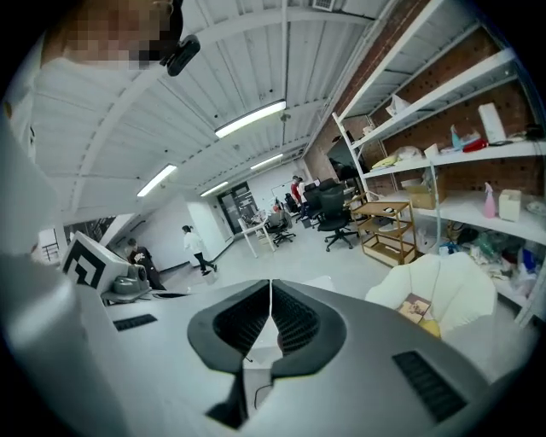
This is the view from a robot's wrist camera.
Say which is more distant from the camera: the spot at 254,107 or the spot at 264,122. The spot at 264,122.
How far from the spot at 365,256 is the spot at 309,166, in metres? Approx. 4.48 m.
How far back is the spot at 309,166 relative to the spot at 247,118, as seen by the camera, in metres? Approx. 3.41 m.
